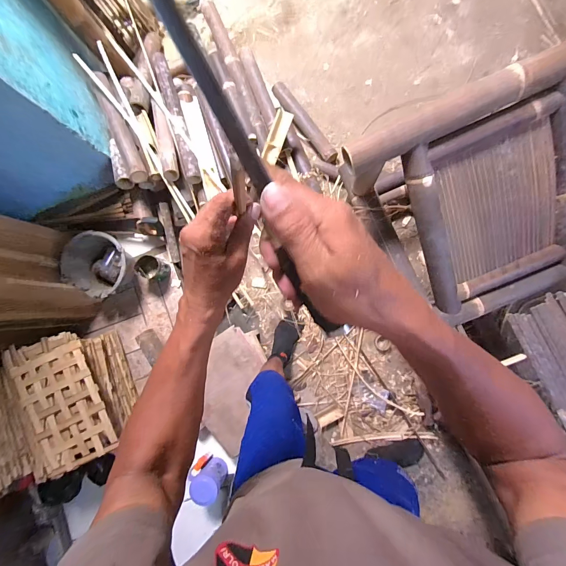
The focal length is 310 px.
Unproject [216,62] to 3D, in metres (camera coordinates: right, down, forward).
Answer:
(-0.280, -0.929, 1.300)

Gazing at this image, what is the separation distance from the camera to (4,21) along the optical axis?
0.871m

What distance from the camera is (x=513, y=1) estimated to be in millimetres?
1268

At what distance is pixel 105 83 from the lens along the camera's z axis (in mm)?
1179

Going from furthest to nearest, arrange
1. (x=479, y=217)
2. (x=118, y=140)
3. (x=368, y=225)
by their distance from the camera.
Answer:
(x=118, y=140) > (x=368, y=225) > (x=479, y=217)

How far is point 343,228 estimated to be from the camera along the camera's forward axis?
0.636ft

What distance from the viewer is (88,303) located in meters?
1.285

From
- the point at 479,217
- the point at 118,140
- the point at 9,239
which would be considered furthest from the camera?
the point at 9,239

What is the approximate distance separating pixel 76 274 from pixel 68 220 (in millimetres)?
319

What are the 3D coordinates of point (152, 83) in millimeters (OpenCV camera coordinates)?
(-515, -790, 1220)

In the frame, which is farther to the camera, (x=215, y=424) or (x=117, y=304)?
(x=117, y=304)

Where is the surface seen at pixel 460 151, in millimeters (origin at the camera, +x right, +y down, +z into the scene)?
(428, -317, 746)

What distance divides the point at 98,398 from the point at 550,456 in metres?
1.176

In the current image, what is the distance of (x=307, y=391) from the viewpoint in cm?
127.4

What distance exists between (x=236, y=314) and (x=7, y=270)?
3.013 feet

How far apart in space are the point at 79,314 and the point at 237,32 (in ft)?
4.791

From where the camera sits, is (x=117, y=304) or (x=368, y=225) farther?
(x=117, y=304)

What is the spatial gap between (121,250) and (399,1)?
5.251ft

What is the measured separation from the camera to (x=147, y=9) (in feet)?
4.577

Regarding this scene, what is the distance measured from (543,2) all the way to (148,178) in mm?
1726

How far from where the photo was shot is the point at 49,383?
41.18 inches

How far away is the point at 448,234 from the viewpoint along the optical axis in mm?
829

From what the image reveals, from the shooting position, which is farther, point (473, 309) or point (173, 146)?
point (173, 146)
